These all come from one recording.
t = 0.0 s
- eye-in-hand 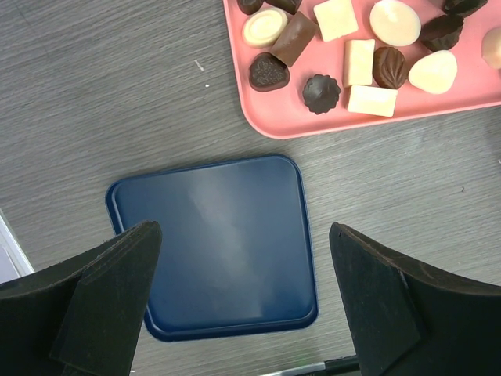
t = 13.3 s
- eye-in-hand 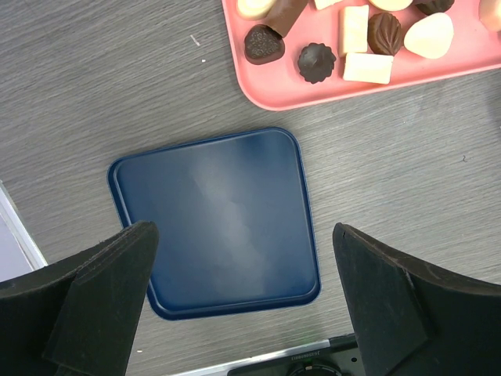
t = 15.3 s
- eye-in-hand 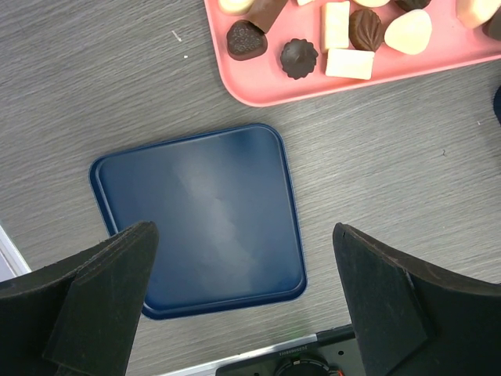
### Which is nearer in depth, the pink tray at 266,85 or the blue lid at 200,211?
The pink tray

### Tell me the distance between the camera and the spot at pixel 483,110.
26.8 cm

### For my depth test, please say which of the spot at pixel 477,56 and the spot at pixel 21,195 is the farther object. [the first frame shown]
The spot at pixel 21,195

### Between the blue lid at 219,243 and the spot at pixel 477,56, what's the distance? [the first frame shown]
27.2 cm

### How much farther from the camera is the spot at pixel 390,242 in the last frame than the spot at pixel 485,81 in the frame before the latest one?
5.4 cm

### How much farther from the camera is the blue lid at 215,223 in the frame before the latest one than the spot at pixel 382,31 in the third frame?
7.2 cm

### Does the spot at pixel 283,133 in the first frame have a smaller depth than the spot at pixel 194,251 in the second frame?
Yes

